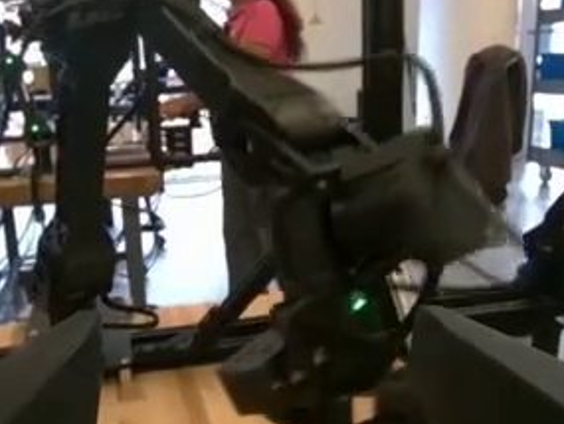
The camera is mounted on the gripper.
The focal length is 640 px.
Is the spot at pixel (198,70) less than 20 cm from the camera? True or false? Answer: false
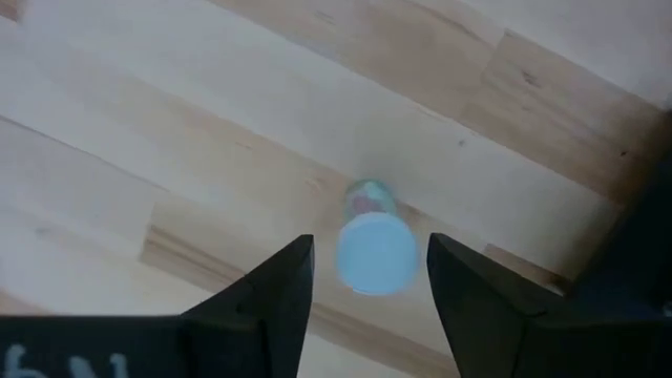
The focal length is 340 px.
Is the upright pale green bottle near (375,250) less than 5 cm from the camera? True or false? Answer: false
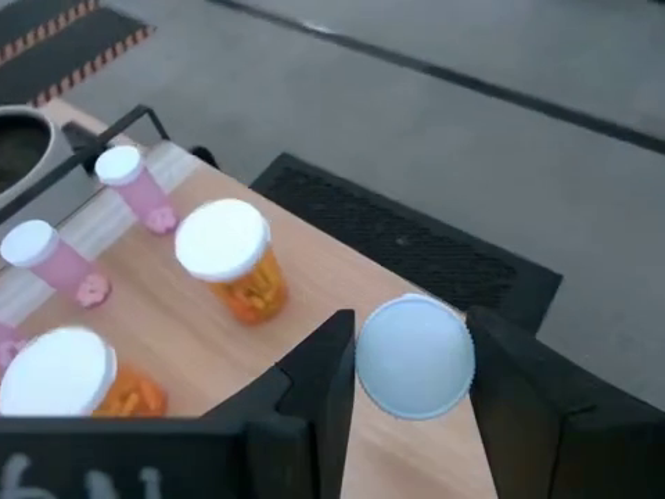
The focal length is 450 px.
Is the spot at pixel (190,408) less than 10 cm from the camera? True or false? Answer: false
